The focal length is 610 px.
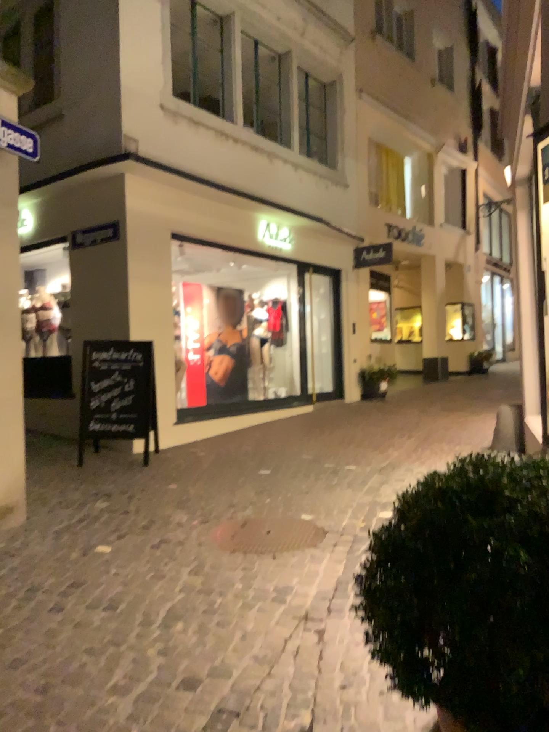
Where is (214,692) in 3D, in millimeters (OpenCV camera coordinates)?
(-214, 1212, 2221)

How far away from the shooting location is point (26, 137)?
13.3ft

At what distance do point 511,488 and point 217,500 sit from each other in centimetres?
364

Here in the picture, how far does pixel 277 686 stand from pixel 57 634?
102 cm

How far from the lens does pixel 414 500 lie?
1357 millimetres

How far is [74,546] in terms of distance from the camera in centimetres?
371

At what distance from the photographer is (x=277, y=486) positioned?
4.95 m

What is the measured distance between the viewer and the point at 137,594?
3.03m

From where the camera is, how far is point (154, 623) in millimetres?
2730

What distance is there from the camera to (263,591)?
10.0ft

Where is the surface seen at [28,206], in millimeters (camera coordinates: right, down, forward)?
(-1927, -1198, 4820)

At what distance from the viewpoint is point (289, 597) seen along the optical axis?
9.80 feet

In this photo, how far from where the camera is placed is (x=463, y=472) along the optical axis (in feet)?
4.31

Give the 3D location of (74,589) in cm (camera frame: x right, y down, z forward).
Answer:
(-101, 117, 310)
